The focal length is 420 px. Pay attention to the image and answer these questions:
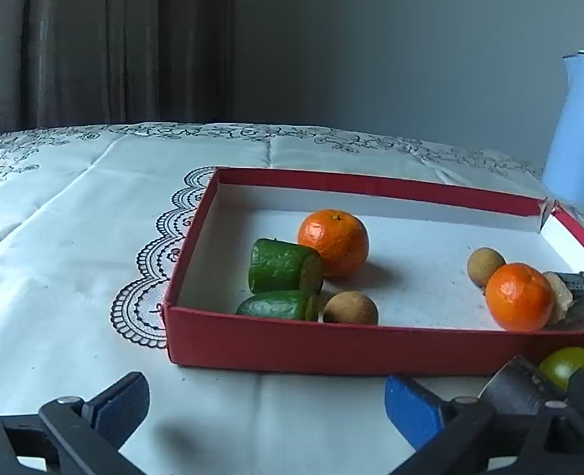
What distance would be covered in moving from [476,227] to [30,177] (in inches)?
18.07

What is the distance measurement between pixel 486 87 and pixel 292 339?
46.48 inches

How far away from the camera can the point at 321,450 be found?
0.148 metres

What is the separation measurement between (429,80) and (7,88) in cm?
107.6

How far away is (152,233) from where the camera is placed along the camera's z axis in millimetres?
295

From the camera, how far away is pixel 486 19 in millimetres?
994

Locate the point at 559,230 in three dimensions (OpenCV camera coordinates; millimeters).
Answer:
(253, -12, 333)

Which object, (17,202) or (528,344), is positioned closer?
(528,344)

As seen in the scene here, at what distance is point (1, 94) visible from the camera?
1.928 ft

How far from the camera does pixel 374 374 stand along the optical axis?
183mm

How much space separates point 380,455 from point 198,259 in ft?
0.504

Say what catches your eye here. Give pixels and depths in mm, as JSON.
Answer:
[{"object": "cream tablecloth", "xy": [1, 258], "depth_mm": 244}]

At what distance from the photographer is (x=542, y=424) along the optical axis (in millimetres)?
75

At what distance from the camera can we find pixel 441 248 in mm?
309

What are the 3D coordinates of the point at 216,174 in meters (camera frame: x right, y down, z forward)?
(-0.059, -0.050, 0.323)

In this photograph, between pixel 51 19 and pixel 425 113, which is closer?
pixel 51 19

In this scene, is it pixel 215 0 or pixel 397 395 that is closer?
pixel 397 395

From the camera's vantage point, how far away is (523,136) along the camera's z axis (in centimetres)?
108.8
